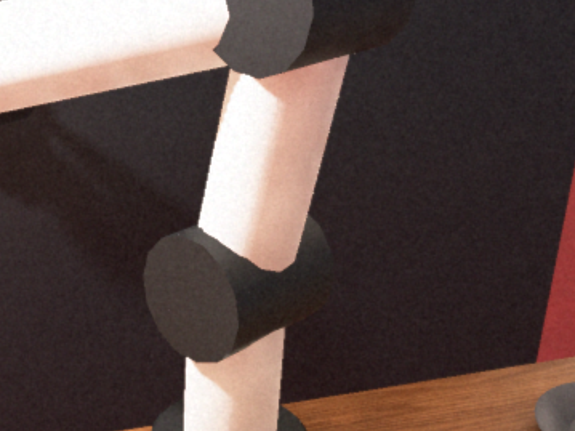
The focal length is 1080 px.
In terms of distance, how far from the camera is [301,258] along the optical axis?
86.5cm

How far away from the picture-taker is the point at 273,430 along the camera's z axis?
92.5 cm

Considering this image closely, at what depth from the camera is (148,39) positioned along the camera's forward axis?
75.4 cm

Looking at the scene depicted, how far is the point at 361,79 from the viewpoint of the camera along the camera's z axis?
1.35 m

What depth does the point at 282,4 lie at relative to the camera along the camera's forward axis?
70.2cm

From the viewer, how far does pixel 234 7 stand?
2.395 ft

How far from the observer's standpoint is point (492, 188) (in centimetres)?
150.2
